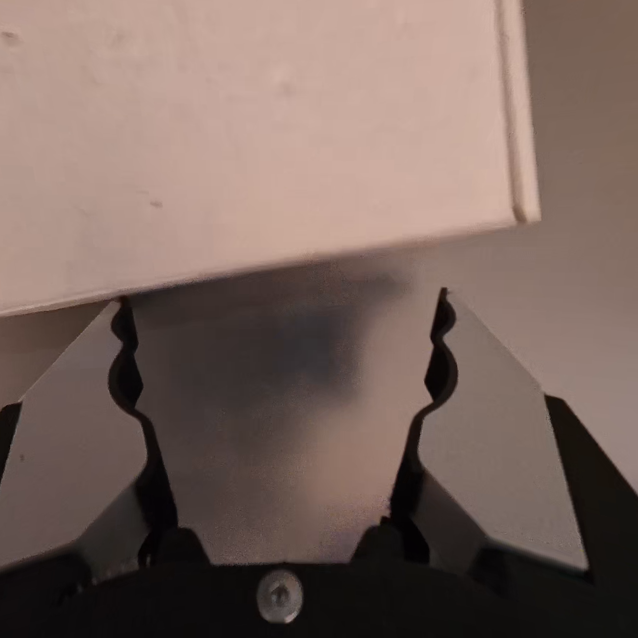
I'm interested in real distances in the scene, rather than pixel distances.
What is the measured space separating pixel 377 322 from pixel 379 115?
0.271 ft

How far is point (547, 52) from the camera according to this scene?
6.46 inches

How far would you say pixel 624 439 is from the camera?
19.1 centimetres

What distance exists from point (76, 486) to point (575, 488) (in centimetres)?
8.6

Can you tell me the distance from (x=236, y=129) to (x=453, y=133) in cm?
5.5

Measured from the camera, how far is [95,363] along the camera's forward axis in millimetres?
91

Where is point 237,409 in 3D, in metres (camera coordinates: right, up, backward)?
(-0.034, -0.037, -0.157)

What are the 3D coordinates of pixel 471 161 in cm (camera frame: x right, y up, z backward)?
(3.8, 4.0, -10.6)

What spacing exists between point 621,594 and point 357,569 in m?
0.037

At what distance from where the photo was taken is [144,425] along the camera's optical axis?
0.250ft

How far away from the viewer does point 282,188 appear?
0.321 ft

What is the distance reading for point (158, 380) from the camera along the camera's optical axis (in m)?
0.150

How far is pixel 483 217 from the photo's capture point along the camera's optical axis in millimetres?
108

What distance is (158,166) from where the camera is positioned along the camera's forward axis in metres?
0.092

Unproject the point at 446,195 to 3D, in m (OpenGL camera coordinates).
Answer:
(0.032, 0.032, -0.105)

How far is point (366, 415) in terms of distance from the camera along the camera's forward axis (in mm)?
168

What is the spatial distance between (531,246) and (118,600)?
0.180 meters
